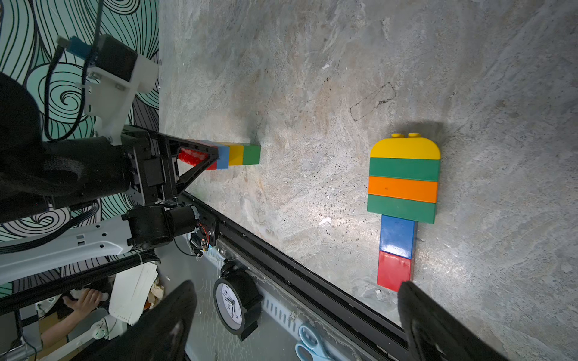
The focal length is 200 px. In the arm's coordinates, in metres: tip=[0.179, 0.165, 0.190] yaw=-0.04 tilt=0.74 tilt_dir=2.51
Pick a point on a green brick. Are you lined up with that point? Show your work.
Green brick: at (402, 208)
Where the gripper would land if lowered straight down: (383, 219)
Offset right in the image: about 0.018 m
Offset up in the image: about 0.014 m
Image right, in the arm's axes = (cos(yaw), sin(yaw)) = (cos(-0.04), sin(-0.04)) = (0.999, -0.040)
Image up, in the arm's axes = (-sin(yaw), cos(yaw)) = (0.040, 0.999)
Move = offset right * image right + offset up * image up = 0.018 * (0.999, -0.040) + 0.014 * (0.040, 0.999) = (0.019, 0.013) m
Goal = tip + move = (0.179, 0.165) + (0.019, 0.013) = (0.198, 0.178) m
Distance to move = sqrt(0.019^2 + 0.013^2) = 0.023 m
Lined up (within 0.02 m)? 0.023 >= 0.02, so no
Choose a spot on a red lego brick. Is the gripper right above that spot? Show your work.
Red lego brick: at (394, 267)
Where the gripper would land if lowered straight down: (383, 219)
Offset right in the image: about 0.014 m
Offset up in the image: about -0.047 m
Image right, in the arm's axes = (cos(yaw), sin(yaw)) = (cos(-0.04), sin(-0.04)) = (0.999, -0.040)
Image up, in the arm's axes = (-sin(yaw), cos(yaw)) = (0.040, 0.999)
Move = offset right * image right + offset up * image up = 0.014 * (0.999, -0.040) + (-0.047) * (0.040, 0.999) = (0.012, -0.048) m
Goal = tip + move = (0.179, 0.165) + (0.012, -0.048) = (0.191, 0.117) m
Distance to move = sqrt(0.012^2 + (-0.048)^2) = 0.049 m
Lined up (within 0.02 m)? 0.049 >= 0.02, so no
